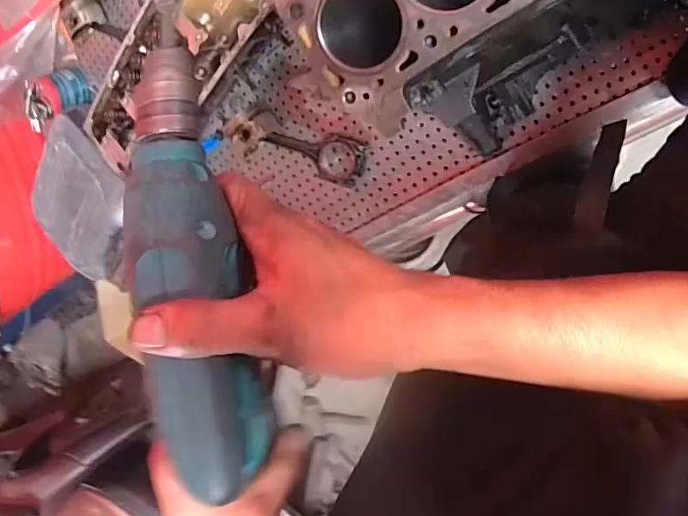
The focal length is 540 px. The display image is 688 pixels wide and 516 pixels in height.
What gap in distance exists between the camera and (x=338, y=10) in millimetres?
433

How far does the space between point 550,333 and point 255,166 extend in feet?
2.166

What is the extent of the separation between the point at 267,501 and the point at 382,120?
0.289m

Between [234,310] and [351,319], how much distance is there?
0.047 m

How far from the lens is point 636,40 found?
0.496 meters

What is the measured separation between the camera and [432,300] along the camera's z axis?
22.5cm

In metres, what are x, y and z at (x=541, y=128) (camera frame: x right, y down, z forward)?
(0.231, -0.154, 0.601)

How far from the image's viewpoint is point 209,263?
0.229 metres

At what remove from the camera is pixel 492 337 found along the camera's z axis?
0.219 m

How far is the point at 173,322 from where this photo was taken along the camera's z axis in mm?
205

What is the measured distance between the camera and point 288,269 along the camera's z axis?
8.95 inches

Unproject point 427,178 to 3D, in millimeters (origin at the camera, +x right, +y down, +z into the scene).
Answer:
(108, -103, 696)

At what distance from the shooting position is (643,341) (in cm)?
20.7

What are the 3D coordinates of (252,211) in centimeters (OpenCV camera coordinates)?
(-4.2, -2.1, 24.8)

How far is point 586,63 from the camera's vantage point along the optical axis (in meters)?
0.549
